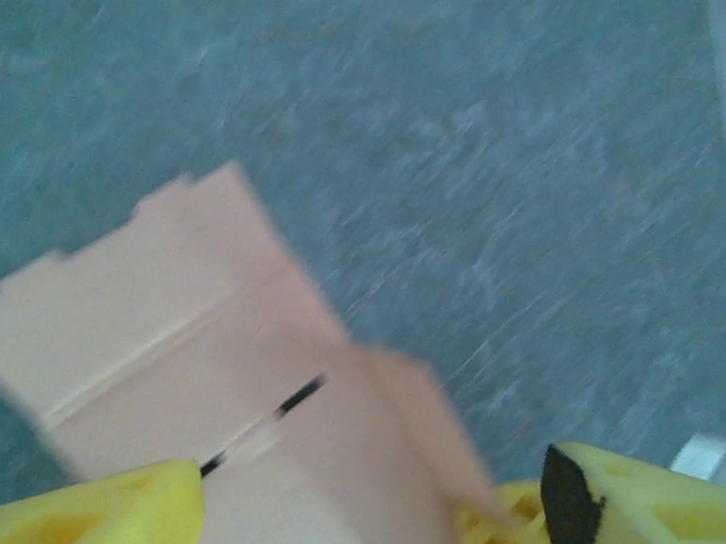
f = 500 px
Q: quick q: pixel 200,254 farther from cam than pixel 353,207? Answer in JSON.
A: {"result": false}
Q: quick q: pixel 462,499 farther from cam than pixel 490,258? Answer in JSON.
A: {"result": false}
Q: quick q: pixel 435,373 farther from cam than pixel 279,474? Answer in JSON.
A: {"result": true}
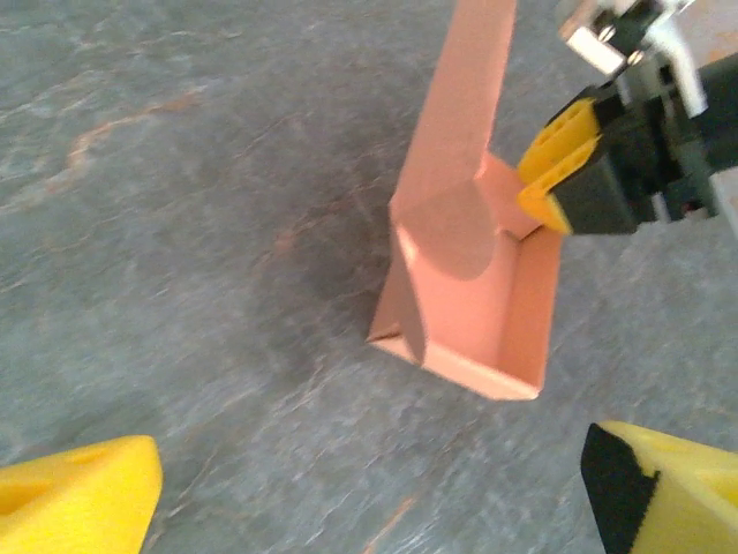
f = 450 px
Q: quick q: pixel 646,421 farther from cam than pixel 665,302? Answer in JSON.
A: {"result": false}
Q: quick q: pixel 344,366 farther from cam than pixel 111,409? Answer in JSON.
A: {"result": true}
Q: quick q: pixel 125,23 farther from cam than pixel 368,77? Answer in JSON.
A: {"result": false}
